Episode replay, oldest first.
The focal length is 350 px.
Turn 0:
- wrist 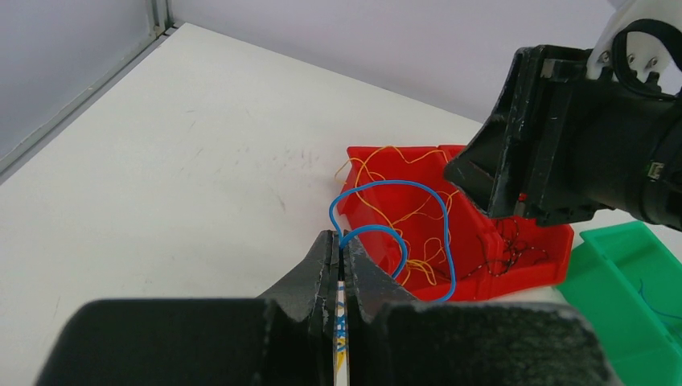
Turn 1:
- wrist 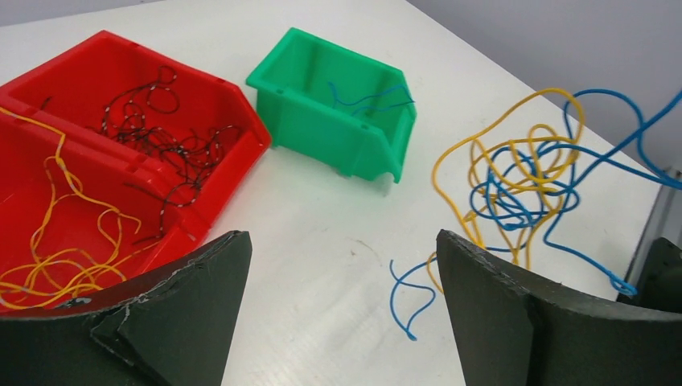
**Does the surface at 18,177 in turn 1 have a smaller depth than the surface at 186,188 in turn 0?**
yes

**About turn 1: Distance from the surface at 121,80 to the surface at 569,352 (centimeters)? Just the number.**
40.6

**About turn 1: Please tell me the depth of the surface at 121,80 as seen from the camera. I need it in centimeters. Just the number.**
33.9

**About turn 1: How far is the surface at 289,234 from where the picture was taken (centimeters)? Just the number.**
34.0

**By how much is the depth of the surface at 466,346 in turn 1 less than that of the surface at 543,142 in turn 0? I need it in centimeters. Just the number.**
7.2

